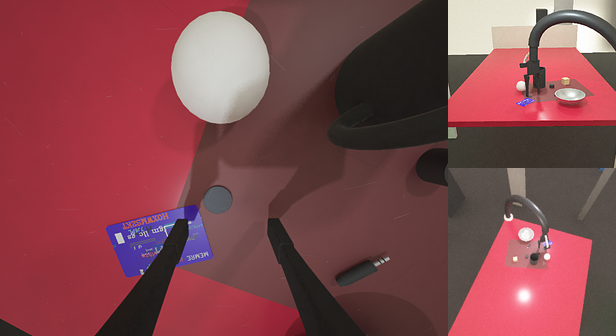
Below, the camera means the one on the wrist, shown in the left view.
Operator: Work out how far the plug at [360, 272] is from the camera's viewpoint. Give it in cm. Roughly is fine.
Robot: Around 15 cm
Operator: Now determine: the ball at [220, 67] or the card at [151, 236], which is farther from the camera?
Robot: The card
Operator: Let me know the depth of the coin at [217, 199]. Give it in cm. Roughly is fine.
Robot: Around 15 cm
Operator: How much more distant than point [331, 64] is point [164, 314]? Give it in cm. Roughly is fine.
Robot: Around 5 cm
